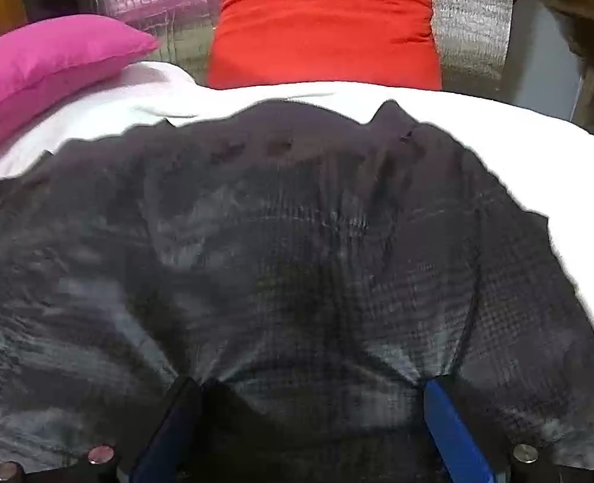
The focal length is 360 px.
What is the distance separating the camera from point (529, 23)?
1.805 ft

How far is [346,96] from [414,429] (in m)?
0.409

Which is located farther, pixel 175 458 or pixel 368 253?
pixel 368 253

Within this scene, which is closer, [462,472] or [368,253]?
[462,472]

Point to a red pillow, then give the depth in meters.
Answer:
(326,10), 0.498 meters

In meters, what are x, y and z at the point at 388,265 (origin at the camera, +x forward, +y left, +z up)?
(0.134, -0.035, -0.009)

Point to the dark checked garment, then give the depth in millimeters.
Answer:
(280, 269), 134 millimeters

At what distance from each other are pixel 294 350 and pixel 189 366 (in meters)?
0.037

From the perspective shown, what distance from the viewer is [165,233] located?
156 millimetres

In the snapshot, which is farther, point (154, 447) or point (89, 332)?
point (89, 332)

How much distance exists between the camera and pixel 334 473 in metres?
0.090

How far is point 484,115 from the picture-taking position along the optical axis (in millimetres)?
403

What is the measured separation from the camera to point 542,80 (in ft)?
2.051

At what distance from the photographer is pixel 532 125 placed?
0.394 meters

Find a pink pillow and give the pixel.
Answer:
[21, 81]

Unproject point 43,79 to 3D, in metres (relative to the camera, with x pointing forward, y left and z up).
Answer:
(0.306, 0.285, 0.193)

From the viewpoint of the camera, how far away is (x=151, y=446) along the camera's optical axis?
6.8cm

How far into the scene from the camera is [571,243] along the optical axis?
210 mm

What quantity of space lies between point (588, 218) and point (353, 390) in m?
0.270

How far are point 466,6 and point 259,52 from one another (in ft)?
1.407
